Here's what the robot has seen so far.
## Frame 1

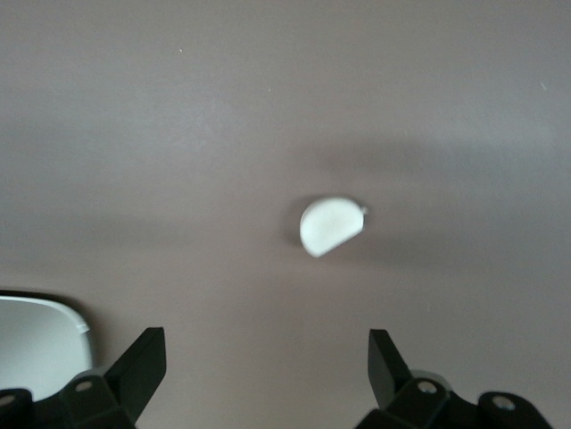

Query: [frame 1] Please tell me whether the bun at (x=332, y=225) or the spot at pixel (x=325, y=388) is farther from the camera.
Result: The spot at pixel (x=325, y=388)
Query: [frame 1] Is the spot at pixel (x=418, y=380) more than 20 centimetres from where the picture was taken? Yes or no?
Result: No
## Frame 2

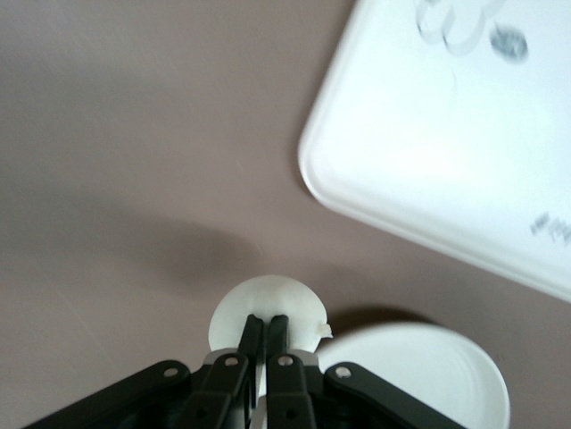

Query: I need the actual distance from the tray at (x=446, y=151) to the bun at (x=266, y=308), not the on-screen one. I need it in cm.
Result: 16.5 centimetres
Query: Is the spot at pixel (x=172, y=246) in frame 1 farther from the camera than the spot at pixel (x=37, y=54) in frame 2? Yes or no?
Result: Yes
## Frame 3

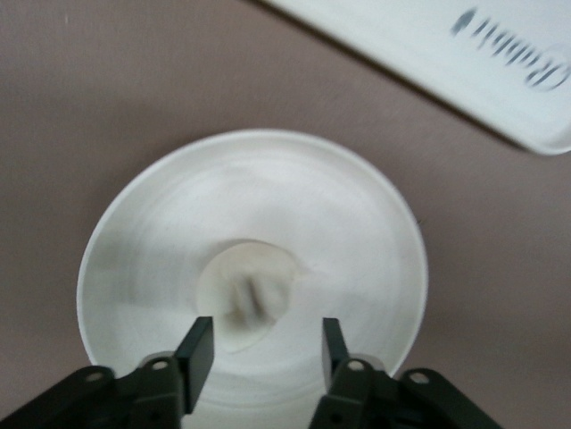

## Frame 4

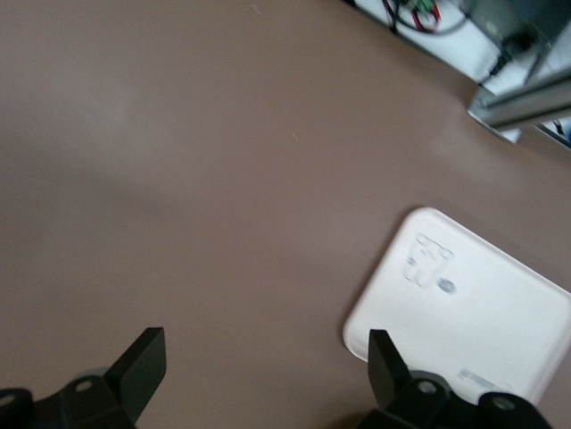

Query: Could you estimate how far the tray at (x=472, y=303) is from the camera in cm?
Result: 48.1 centimetres
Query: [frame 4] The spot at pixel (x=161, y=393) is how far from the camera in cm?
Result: 43.6 centimetres
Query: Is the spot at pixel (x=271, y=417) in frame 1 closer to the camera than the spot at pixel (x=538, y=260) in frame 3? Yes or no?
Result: No
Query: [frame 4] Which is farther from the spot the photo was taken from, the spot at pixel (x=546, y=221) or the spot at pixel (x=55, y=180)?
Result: The spot at pixel (x=546, y=221)
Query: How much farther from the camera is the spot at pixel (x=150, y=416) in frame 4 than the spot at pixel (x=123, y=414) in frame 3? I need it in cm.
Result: 33.2 centimetres
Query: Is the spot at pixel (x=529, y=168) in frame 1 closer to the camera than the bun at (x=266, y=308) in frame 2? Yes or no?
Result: No
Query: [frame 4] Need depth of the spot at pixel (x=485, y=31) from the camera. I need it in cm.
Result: 45.5 centimetres
